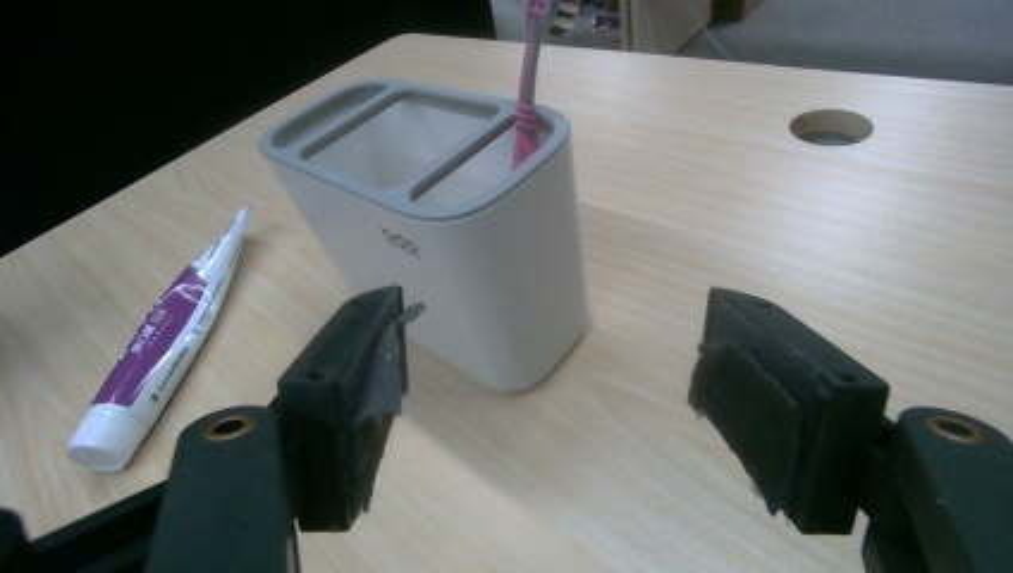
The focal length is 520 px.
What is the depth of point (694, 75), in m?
0.446
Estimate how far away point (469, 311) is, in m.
0.208
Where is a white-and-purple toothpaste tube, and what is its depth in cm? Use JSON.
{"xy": [149, 371], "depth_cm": 28.0}
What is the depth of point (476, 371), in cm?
24.6
